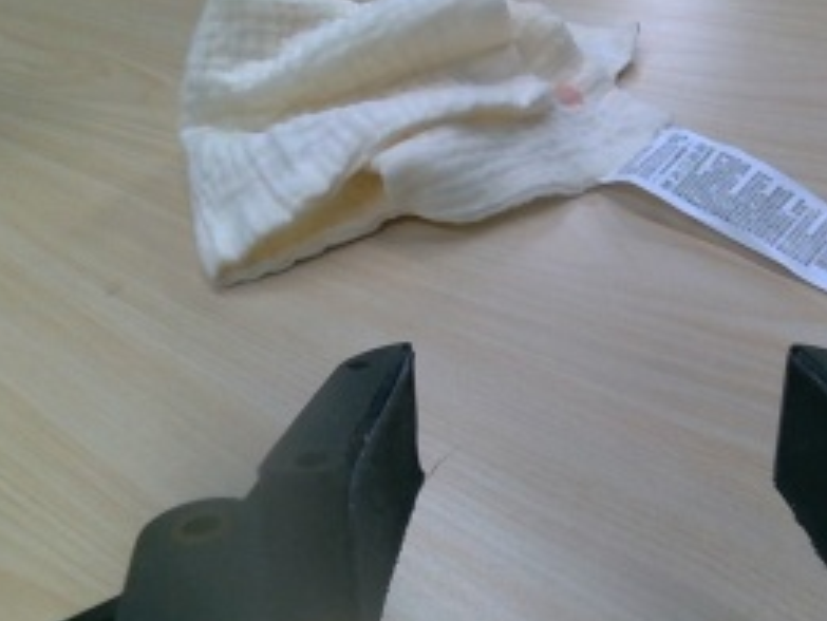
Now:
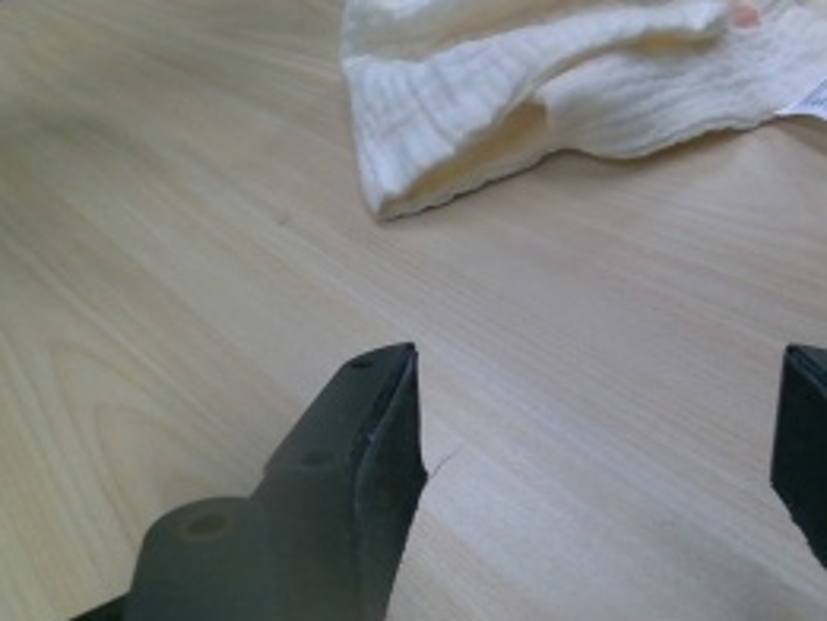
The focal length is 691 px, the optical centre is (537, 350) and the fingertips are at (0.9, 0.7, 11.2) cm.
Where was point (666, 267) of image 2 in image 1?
[499, 323]
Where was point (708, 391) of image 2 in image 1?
[537, 436]
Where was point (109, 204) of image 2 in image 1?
out of view
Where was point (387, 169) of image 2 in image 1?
[225, 236]
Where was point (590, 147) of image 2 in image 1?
[428, 213]
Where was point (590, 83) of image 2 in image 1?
[424, 153]
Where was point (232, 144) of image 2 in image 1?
[61, 214]
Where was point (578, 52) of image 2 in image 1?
[411, 124]
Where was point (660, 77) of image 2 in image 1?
[491, 148]
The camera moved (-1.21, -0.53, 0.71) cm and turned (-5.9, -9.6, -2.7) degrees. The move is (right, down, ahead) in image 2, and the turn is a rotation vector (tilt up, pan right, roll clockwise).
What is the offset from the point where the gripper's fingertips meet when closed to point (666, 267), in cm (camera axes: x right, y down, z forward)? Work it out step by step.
In image 1: (499, 323)
Lens distortion: small
Corrected for the turn = (499, 323) rotated by (5.9, 9.6, 2.7) degrees = (618, 252)
Disparity in x = 618 − 666 = -48 px
Pixels from centre = 618 − 537 = 81 px
Depth = (focal length × move right − pixels from centre × move ahead) / disparity = (691 × (-1.21) − 81 × 0.71) / (-48) = (-836.11 − 57.51) / (-48) = -893.62 / (-48) = 18.6 cm
Right of the camera = (x − centre x) × depth / focal length = (666 − 537) × 18.6 / 691 = 3.5 cm
Down from the camera = (y − centre y) × depth / focal length = (267 − 350) × 18.6 / 691 = -2.2 cm
From the fingertips = (right, down, depth) − fingertips = (3.5, -2.2, 18.6) − (0.9, 0.7, 11.2) = (2.6, -2.9, 7.4) cm
Would closing now pinch that exact spot? no
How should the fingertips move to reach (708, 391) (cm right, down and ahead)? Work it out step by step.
In image 1: (537, 436)
Lens distortion: small
Corrected for the turn = (537, 436) rotated by (5.9, 9.6, 2.7) degrees = (651, 368)
Disparity in x = 651 − 708 = -57 px
Pixels from centre = 651 − 537 = 114 px
Depth = (focal length × move right − pixels from centre × move ahead) / disparity = (691 × (-1.21) − 114 × 0.71) / (-57) = (-836.11 − 80.94) / (-57) = -917.05 / (-57) = 16.1 cm
Right of the camera = (x − centre x) × depth / focal length = (708 − 537) × 16.1 / 691 = 4.0 cm
Down from the camera = (y − centre y) × depth / focal length = (391 − 350) × 16.1 / 691 = 1.0 cm
From the fingertips = (right, down, depth) − fingertips = (4.0, 1.0, 16.1) − (0.9, 0.7, 11.2) = (3.1, 0.3, 4.9) cm
Would closing now pinch that exact spot? no
